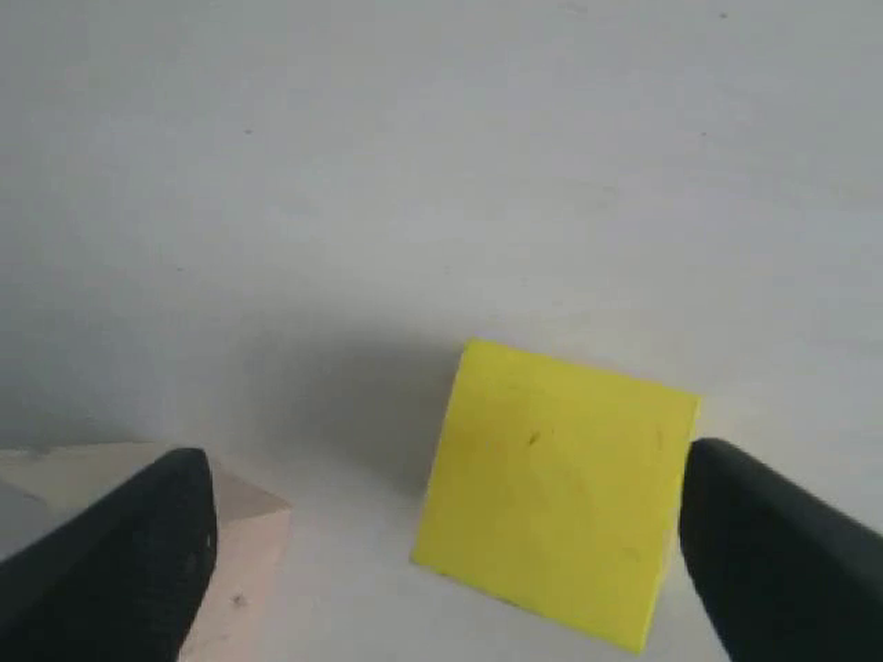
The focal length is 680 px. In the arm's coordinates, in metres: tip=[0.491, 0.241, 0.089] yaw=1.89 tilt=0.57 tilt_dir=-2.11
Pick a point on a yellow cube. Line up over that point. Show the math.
Yellow cube: at (551, 491)
Spot straight below the gripper: (519, 455)
Offset right in the picture ≈ 0.008 m
Offset up in the picture ≈ -0.007 m
Picture right, in the arm's axes = (cos(yaw), sin(yaw)) = (cos(1.89), sin(1.89)) = (-0.314, 0.949)
Picture up, in the arm's axes = (-sin(yaw), cos(yaw)) = (-0.949, -0.314)
Move = offset right × picture right + offset up × picture up = 0.008 × (-0.314, 0.949) + (-0.007) × (-0.949, -0.314) = (0.004, 0.010) m
New position = tip + move = (0.491, 0.241) + (0.004, 0.010) = (0.495, 0.251) m
Distance to move = √(0.004² + 0.010²) = 0.011 m
Lined up before the move (within 0.02 m)? 0.011 < 0.02, so yes
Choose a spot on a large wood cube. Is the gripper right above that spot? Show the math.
Large wood cube: at (243, 552)
Spot straight below the gripper: (519, 455)
Offset right in the picture ≈ -0.106 m
Offset up in the picture ≈ -0.045 m
Picture right, in the arm's axes = (cos(yaw), sin(yaw)) = (cos(1.89), sin(1.89)) = (-0.314, 0.949)
Picture up, in the arm's axes = (-sin(yaw), cos(yaw)) = (-0.949, -0.314)
Move = offset right × picture right + offset up × picture up = -0.106 × (-0.314, 0.949) + (-0.045) × (-0.949, -0.314) = (0.076, -0.086) m
New position = tip + move = (0.491, 0.241) + (0.076, -0.086) = (0.567, 0.155) m
Distance to move = √(0.076² + (-0.086)²) = 0.115 m
Lined up (within 0.02 m)? 0.115 ≥ 0.02, so no
